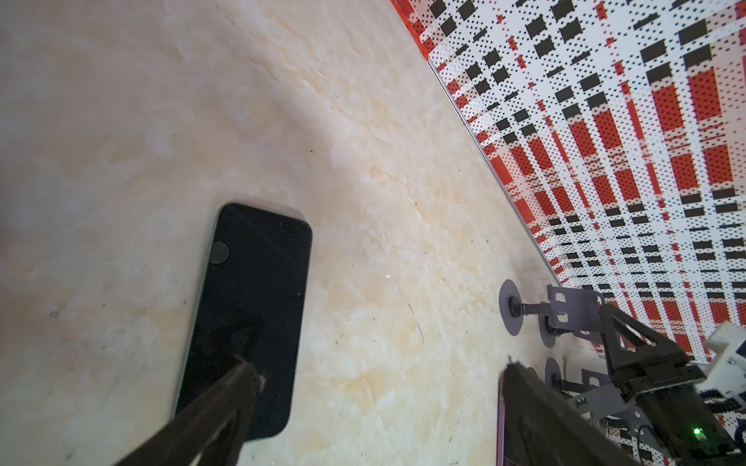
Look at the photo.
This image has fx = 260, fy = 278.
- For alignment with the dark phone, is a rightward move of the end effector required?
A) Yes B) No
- B
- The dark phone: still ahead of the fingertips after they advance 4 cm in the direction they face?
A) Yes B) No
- A
